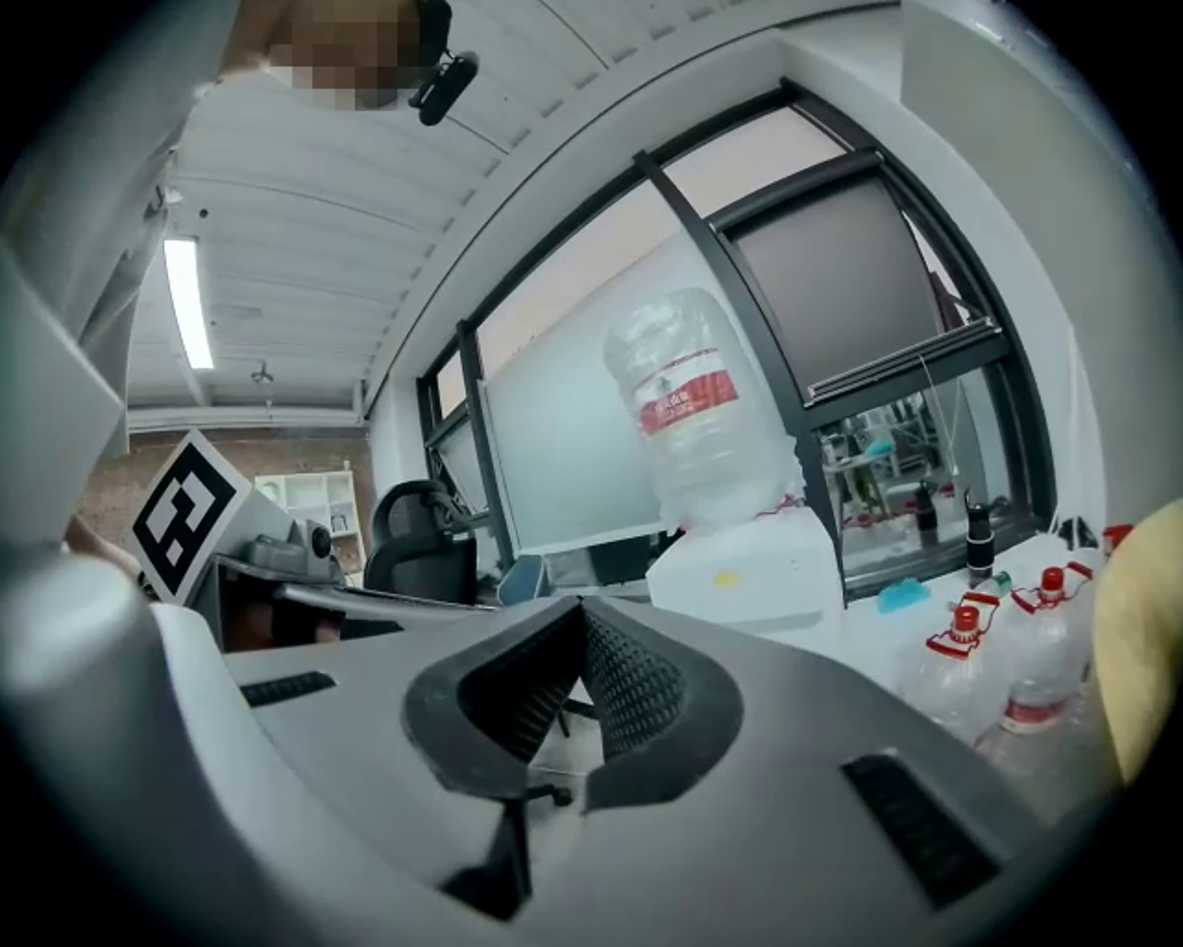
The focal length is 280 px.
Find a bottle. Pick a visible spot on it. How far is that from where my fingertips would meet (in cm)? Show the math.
Where the fingertips would meet: at (571, 597), depth: about 10.7 cm
Bottle: at (725, 465), depth: about 43.5 cm
Ahead = object depth - fingertip depth = 43.5 - 10.7 = 32.8 cm
Right of the fingertips: about 23.4 cm
Down from the fingertips: about -5.4 cm
Total distance = sqrt(ahead^2 + right^2 + down^2) = sqrt(32.8^2 + 23.4^2 + (-5.4)^2) = 40.7 cm
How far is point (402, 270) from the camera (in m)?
1.57
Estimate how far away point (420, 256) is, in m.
1.52
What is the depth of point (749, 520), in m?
0.46
